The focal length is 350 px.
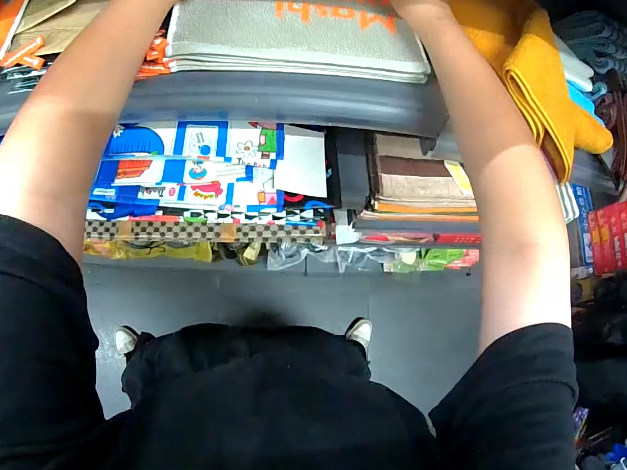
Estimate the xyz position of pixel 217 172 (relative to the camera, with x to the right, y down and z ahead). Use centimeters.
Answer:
(-14.4, -9.6, 50.3)

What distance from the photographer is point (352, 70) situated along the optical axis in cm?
30.1

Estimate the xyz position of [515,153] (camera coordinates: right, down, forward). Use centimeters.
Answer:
(16.2, -6.2, 23.5)

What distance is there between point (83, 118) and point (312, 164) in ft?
1.280

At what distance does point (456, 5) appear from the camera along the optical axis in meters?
0.345

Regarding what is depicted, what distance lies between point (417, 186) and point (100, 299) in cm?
118.6

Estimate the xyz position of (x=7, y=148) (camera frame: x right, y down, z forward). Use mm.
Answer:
(-181, -53, 141)

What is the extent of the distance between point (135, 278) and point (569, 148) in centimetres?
133.0

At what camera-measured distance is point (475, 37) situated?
337 mm

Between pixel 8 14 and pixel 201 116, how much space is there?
0.284 meters

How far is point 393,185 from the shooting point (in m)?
0.612

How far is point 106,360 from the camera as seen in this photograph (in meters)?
1.178

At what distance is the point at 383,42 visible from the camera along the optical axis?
0.312m

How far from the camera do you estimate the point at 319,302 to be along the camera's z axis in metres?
1.327

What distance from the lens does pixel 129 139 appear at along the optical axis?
1.255ft

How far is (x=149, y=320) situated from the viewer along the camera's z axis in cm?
125.5
